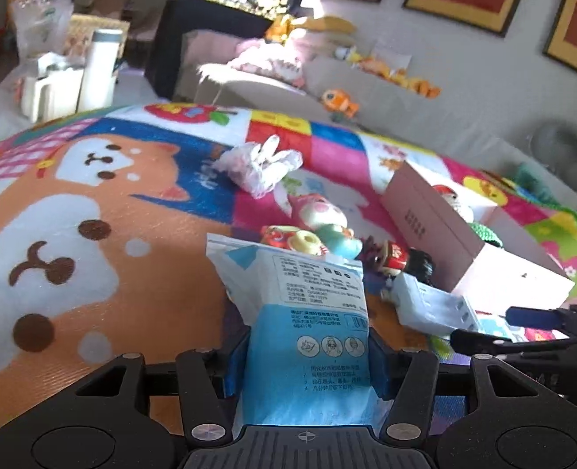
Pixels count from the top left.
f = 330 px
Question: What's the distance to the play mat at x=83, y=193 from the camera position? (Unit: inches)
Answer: 8.3 inches

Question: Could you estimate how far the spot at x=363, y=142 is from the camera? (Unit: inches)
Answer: 21.8 inches

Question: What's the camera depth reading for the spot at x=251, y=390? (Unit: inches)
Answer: 4.1 inches

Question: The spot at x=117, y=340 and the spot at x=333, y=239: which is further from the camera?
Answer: the spot at x=333, y=239

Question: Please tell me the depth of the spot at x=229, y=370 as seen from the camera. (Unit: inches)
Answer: 3.7 inches

